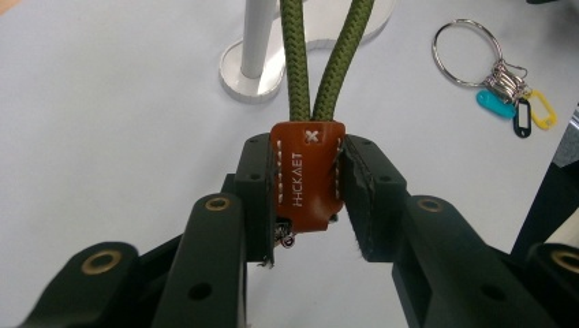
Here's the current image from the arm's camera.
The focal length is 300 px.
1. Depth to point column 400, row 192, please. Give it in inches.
3.0 inches
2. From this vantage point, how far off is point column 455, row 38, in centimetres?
34.7 centimetres
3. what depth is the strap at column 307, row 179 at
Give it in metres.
0.097 metres
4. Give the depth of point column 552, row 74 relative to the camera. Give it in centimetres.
36.7 centimetres
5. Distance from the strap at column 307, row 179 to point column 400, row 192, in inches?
1.2 inches
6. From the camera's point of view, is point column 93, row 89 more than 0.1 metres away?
Yes
